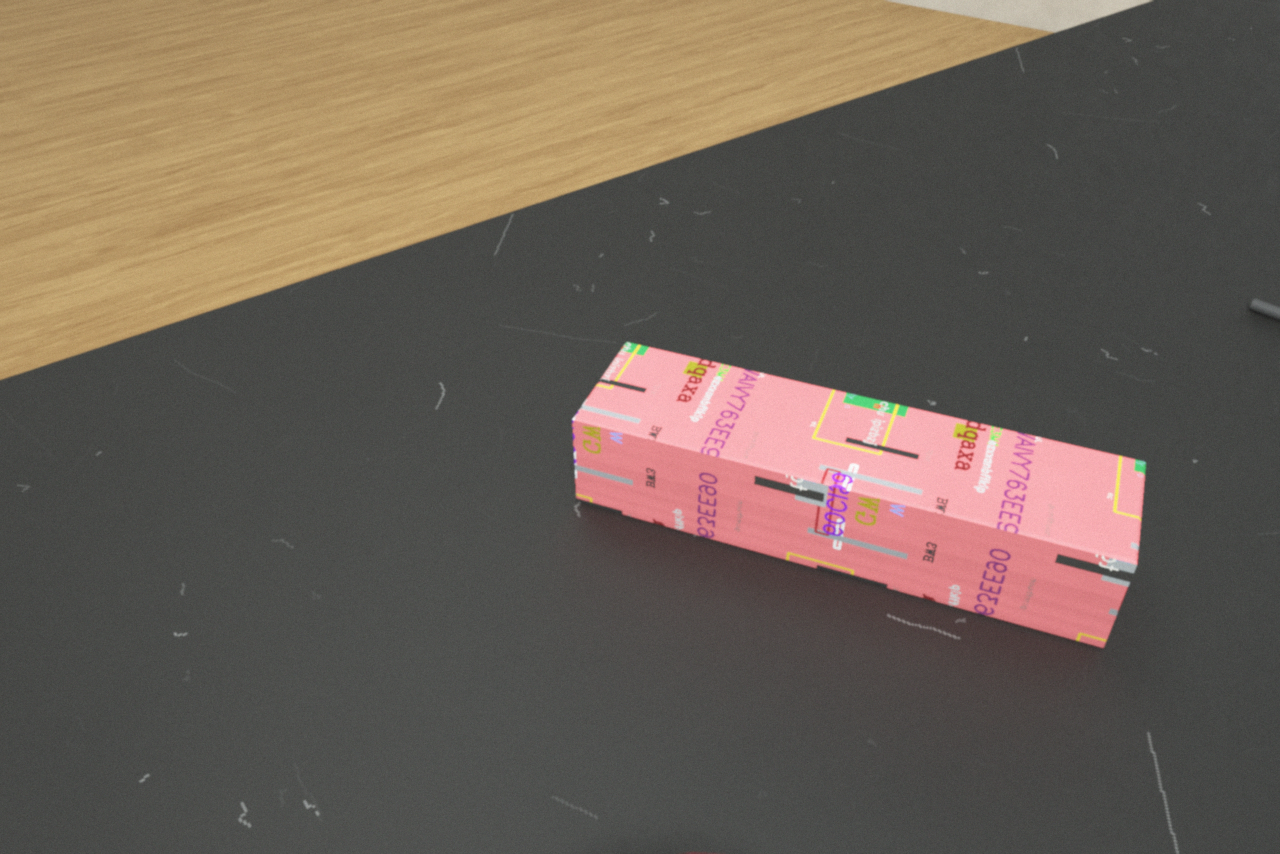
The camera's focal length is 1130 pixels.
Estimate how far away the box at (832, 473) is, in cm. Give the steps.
Actual span ≈ 16.7 cm
Edges: (583, 404), (1137, 558)
Span in pixels = √((1137 − 583)² + (558 − 404)²) = 575 px
Distance = focal length × actual span ÷ span in pixels = 1130 × 16.7 ÷ 575 = 32.8 cm
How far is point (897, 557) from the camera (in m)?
0.339
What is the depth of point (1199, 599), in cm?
34.5
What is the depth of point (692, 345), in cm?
44.6
